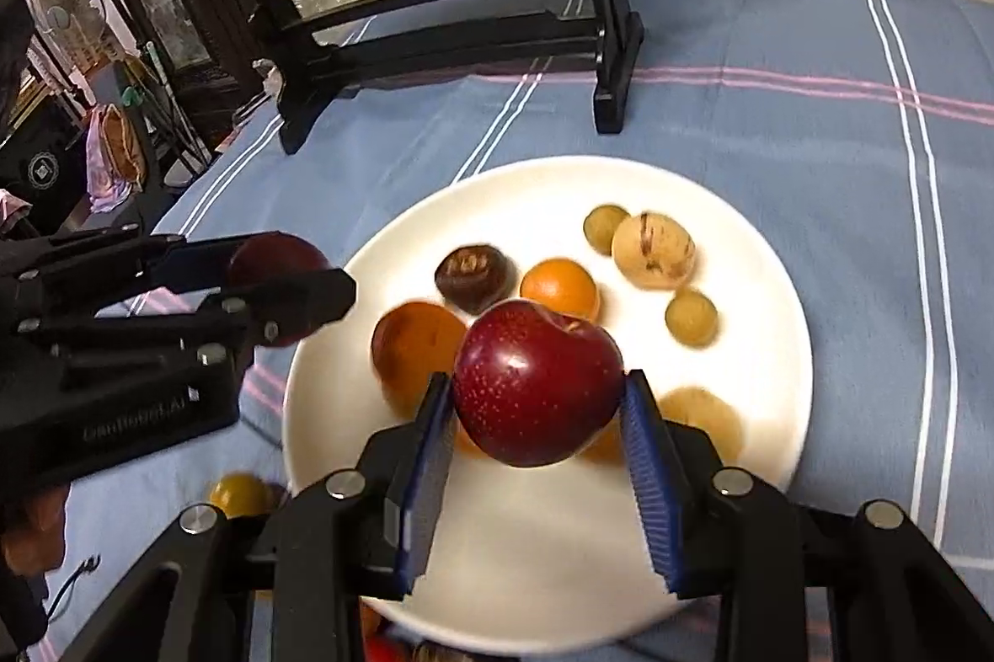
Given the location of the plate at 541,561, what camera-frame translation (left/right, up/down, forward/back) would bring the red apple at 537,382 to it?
right: 0.1 cm, then down: 10.2 cm, then forward: 8.7 cm

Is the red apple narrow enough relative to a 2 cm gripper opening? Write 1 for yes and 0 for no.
0

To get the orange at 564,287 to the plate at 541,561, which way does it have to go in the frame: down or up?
down

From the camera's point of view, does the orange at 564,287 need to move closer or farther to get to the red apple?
closer

